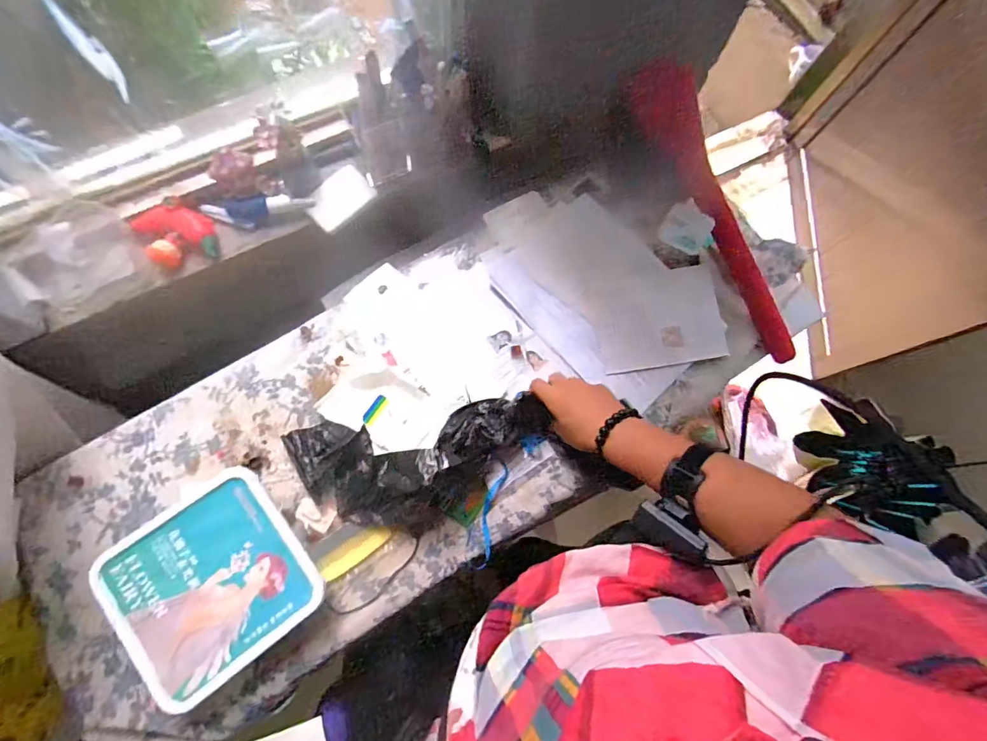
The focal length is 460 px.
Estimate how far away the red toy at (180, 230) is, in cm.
61.0
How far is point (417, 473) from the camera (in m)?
0.534
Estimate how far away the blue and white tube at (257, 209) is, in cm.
62.9
